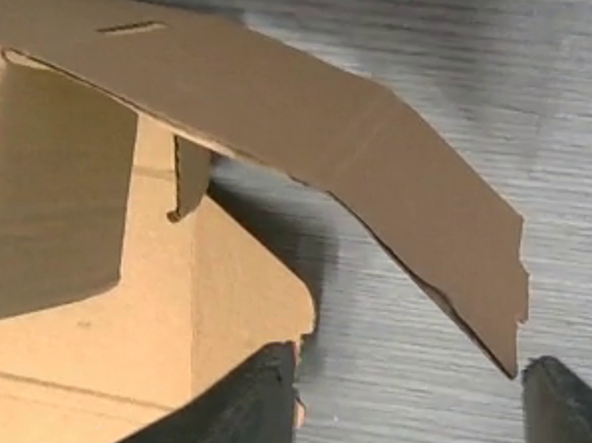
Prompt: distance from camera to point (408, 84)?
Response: Somewhere near 22.2cm.

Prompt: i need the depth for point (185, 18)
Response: It's 20.0cm away.

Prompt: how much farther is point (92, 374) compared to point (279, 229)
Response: Roughly 4.0cm farther from the camera.

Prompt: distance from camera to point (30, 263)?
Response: About 15.6cm from the camera.

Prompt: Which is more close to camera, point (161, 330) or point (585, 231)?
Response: It's point (585, 231).

